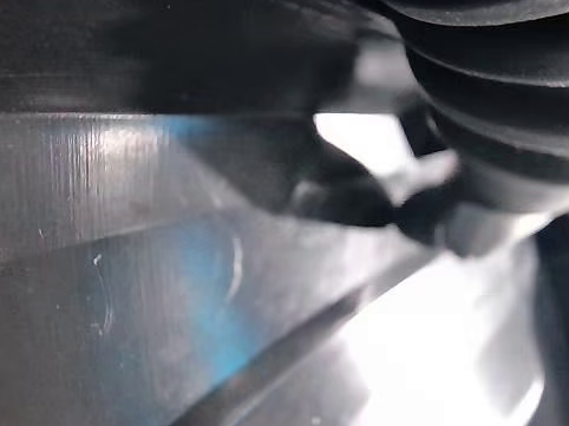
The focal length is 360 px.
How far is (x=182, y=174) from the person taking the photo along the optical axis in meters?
0.083

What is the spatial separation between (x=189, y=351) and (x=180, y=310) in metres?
0.010

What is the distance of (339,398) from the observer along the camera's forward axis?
110 millimetres

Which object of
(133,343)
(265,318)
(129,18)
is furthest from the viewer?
(265,318)

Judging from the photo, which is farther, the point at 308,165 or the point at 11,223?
the point at 308,165

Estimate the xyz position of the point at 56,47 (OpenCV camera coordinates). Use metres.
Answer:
(-0.036, -0.026, 0.056)

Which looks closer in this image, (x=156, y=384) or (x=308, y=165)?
(x=156, y=384)

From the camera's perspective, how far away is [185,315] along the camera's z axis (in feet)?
0.271

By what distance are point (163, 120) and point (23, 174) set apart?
1.17 inches

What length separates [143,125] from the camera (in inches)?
3.04

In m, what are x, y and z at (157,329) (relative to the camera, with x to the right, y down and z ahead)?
(-0.028, 0.026, 0.078)

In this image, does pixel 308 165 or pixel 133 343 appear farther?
pixel 308 165

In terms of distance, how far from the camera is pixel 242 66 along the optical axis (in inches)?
2.92

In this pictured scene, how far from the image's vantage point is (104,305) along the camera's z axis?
0.071m

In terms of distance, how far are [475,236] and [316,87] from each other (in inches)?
2.35

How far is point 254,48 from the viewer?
0.070 metres

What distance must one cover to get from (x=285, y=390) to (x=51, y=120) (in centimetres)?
8.7

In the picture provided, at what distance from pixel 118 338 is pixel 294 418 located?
0.184 ft

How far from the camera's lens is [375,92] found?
0.353 ft

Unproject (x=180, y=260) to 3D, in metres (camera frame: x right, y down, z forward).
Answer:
(-0.024, 0.011, 0.082)

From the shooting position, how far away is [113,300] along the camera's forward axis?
72 millimetres

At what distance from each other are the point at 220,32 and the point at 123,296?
0.055 m

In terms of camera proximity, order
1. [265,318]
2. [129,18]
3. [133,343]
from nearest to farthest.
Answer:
[129,18]
[133,343]
[265,318]
